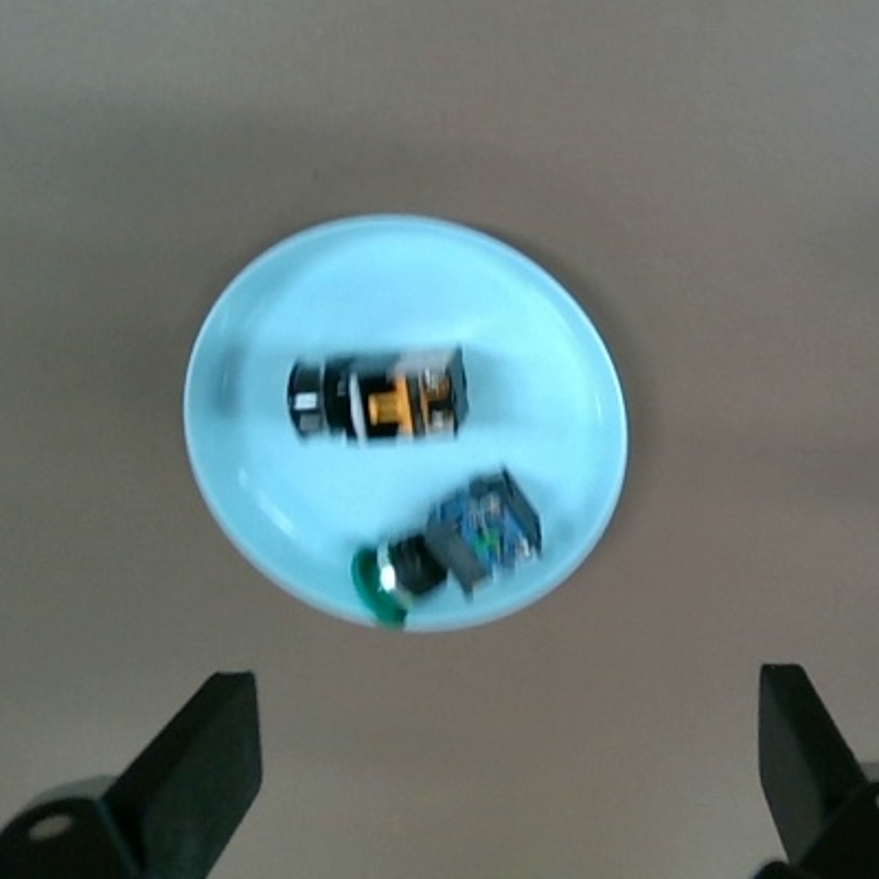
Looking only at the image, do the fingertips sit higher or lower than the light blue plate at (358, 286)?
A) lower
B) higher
A)
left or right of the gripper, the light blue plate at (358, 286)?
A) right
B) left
B)
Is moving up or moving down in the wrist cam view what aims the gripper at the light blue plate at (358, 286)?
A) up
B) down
A)
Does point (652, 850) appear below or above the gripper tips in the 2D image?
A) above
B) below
B)
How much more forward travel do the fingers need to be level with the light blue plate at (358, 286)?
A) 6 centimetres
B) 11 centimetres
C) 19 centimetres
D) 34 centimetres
C)
